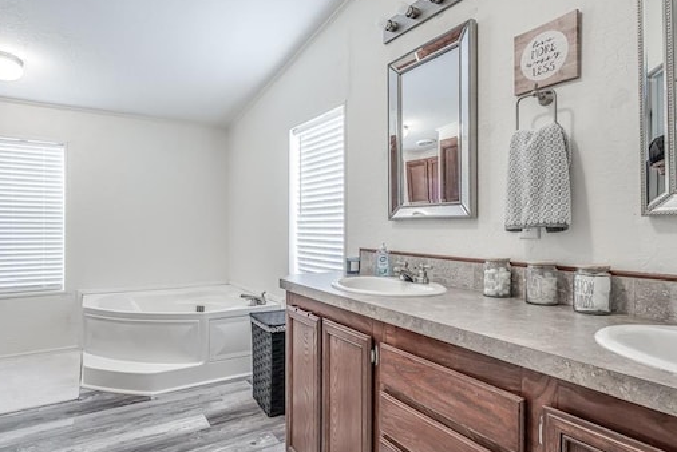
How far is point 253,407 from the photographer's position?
2.75m

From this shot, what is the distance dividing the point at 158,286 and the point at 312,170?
2.40 meters

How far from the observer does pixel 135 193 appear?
4.18 m

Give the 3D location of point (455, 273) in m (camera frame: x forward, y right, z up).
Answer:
(1.78, 0.51, -0.21)

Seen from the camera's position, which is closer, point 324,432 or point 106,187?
point 324,432

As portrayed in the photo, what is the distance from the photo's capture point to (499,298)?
149cm

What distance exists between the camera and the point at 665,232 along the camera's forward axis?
1.16 meters

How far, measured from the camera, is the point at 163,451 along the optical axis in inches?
86.1

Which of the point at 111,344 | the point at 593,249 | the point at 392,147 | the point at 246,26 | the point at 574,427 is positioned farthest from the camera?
the point at 111,344

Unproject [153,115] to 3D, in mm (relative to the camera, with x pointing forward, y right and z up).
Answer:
(4232, -1993, 1185)

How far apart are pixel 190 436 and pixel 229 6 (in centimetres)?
259

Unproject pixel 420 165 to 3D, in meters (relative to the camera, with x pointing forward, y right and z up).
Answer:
(1.99, 0.40, 0.30)

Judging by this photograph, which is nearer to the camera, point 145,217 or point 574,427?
point 574,427

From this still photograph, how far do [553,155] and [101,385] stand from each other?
10.9 ft

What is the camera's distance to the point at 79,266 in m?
3.91

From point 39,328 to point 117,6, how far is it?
3.09 metres

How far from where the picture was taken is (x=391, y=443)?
4.33 feet

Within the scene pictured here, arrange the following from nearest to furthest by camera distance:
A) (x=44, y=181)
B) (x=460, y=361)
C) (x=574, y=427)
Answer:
(x=574, y=427)
(x=460, y=361)
(x=44, y=181)

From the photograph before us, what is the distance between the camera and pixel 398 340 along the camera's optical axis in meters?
1.31

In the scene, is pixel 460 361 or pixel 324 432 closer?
pixel 460 361

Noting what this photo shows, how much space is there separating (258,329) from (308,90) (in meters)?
1.78

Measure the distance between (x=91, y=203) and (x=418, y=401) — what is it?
395 cm

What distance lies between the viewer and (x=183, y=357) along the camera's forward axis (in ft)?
10.3
